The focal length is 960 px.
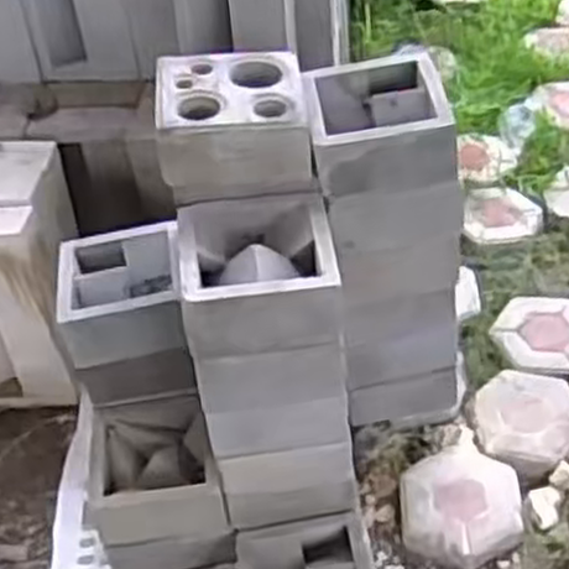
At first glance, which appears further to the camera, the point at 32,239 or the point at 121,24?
the point at 121,24

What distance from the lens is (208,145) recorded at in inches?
51.29

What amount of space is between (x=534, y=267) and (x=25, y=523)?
3.648 feet

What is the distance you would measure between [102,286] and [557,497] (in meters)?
0.827

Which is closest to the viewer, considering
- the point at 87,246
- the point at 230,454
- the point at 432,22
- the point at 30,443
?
the point at 230,454

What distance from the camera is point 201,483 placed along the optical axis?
1.533 meters

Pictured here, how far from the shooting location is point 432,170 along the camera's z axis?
4.426 ft

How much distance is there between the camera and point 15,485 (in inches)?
68.99

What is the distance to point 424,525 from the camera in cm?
155.3

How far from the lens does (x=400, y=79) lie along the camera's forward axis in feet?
4.701

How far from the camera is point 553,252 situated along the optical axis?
6.591 ft

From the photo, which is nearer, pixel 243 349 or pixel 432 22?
pixel 243 349

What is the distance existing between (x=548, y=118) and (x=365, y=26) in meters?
0.537

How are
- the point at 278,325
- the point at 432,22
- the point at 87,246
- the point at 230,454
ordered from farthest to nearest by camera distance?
the point at 432,22, the point at 87,246, the point at 230,454, the point at 278,325

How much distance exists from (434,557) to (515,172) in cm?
97.7

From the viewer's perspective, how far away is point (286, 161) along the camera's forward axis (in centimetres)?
132.9

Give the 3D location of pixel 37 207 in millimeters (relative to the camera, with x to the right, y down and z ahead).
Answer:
(-430, -134, 1735)

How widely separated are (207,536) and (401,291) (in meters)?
0.505

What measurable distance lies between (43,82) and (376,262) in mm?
909

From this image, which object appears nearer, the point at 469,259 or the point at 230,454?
the point at 230,454

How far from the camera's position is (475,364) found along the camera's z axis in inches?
70.04

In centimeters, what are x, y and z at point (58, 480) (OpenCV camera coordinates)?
(-40.0, 35.0, 173.5)

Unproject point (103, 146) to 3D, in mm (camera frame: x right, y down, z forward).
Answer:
(-343, -262, 1885)
